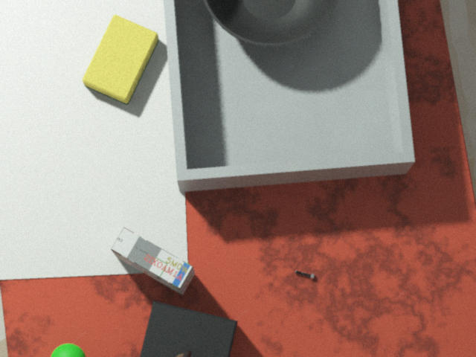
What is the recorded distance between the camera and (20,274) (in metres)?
1.476

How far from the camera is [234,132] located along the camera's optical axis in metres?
1.503

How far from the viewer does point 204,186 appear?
146.9 centimetres

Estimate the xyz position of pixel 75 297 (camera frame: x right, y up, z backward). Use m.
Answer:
(-0.183, -0.135, -1.473)

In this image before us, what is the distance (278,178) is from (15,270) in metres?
0.315

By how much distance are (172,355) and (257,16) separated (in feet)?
1.335

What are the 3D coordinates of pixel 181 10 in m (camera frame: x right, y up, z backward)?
(-0.066, 0.197, -1.528)

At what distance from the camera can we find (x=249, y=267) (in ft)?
4.857

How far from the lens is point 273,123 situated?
150.5 cm

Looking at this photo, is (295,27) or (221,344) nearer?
(221,344)

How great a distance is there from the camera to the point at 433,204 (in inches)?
58.83

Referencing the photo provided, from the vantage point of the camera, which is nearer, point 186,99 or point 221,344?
point 221,344

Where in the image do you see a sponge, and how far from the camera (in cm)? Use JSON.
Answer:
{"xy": [120, 59], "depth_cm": 149.4}

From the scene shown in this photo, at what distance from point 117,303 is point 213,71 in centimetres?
28.9

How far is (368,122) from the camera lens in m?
1.506

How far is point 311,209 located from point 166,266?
0.632 feet

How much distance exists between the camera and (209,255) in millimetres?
1483
